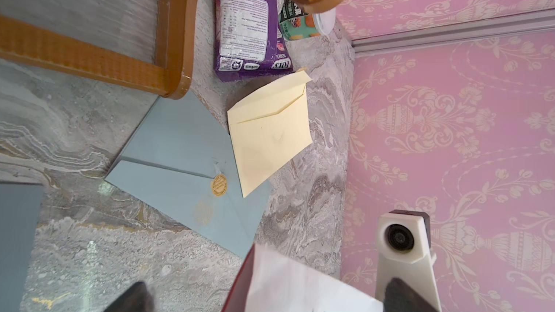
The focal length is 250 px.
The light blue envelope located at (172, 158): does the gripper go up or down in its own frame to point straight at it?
Down
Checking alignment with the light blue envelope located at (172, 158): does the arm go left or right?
Left
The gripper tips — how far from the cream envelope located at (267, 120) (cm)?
29.1 cm
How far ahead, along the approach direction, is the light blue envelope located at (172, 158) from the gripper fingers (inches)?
5.9 in
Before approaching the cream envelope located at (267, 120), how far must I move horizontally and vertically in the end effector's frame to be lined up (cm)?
Left: 0.1 cm; down: 3.9 cm
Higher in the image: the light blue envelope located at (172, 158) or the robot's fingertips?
The light blue envelope located at (172, 158)
